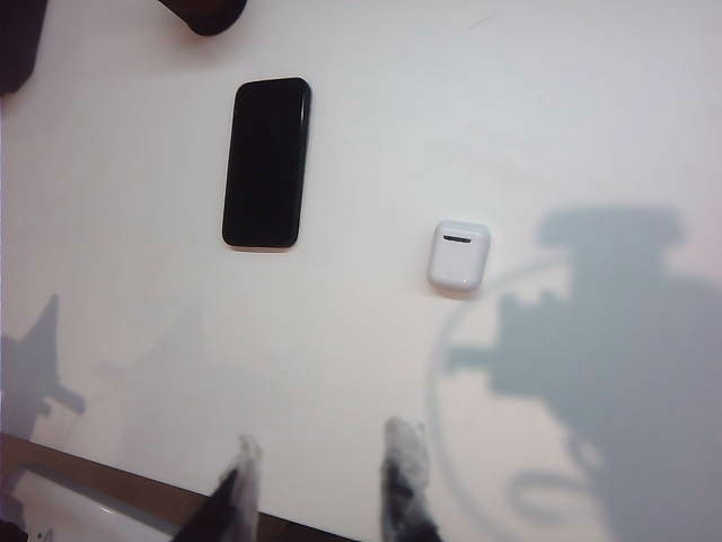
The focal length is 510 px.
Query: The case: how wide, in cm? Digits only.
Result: 4.4
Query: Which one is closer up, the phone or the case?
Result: case
